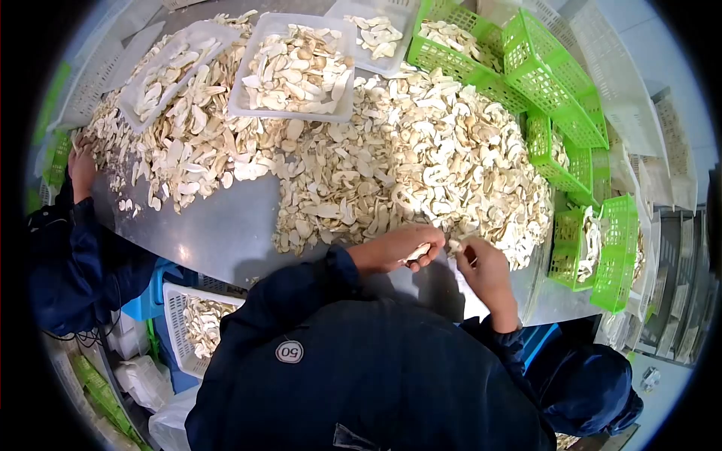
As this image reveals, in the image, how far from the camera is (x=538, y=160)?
0.420m

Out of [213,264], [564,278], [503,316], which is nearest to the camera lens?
[503,316]

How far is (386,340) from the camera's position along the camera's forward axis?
21.9 centimetres

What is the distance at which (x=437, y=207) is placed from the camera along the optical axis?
0.414 metres

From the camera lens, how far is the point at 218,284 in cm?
88.9

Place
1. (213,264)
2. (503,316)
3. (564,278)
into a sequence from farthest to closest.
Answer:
(564,278)
(213,264)
(503,316)

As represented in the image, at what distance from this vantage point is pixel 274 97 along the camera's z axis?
0.293 m

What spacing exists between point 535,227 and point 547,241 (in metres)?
0.098

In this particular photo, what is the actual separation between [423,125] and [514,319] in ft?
1.240

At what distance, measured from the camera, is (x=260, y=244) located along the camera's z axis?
1.191 ft

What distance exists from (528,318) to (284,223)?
636 millimetres

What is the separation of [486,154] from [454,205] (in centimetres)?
12.5

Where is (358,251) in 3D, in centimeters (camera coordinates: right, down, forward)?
(-2.1, 4.1, 32.6)

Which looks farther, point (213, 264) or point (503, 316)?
point (213, 264)

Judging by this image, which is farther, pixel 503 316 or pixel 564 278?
pixel 564 278

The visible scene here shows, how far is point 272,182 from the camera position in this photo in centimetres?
36.5

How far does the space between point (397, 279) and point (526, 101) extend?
0.496 metres

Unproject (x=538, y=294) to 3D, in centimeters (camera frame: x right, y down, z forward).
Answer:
(44.6, 19.5, 48.4)

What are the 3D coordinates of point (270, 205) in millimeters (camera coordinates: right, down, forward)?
(-177, -30, 365)

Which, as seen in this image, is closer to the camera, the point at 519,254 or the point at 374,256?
the point at 374,256

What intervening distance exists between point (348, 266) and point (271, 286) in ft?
0.385

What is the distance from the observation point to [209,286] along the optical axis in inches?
32.53

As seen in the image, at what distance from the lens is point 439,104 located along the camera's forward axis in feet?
1.341
